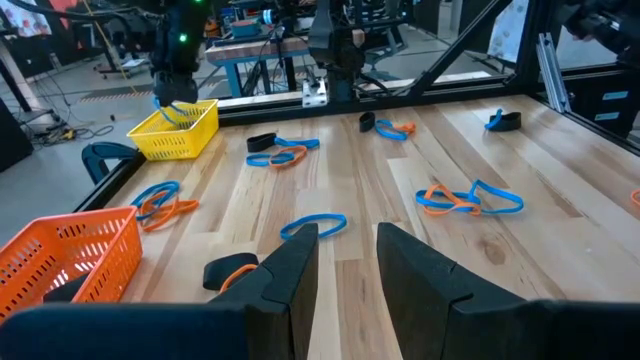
Which is at a greater distance from the camera, pixel (x=140, y=99) or pixel (x=501, y=98)?
Pixel (x=140, y=99).
what's the real distance pixel (x=140, y=99) to pixel (x=445, y=292)
Round it.
484 cm.
Would pixel (x=510, y=77) be farther from the viewpoint than pixel (x=452, y=129)?
Yes.
does pixel (x=386, y=247) sit closer to the lens than pixel (x=493, y=247) does
Yes.
How far does pixel (x=386, y=247) sit from pixel (x=510, y=77)? Round it.
70 cm.
the camera and pixel (x=445, y=292) less than 4 cm apart?
No.
